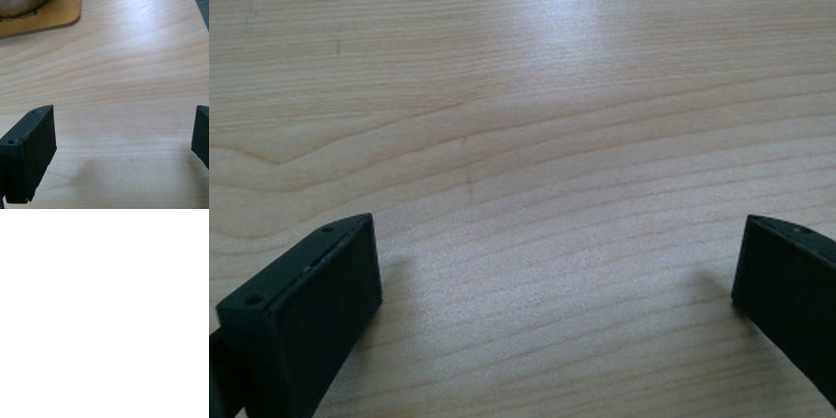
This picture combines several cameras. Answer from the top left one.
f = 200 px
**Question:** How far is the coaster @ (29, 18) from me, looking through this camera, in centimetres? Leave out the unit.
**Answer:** 21.1

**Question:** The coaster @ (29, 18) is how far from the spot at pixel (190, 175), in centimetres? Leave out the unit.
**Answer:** 20.8

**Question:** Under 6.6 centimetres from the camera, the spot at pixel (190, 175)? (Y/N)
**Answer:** N

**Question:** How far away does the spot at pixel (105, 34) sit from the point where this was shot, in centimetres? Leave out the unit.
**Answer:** 17.9

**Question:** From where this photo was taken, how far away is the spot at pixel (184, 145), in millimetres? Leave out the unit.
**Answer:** 114

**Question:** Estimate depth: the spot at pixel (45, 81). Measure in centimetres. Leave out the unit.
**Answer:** 16.2

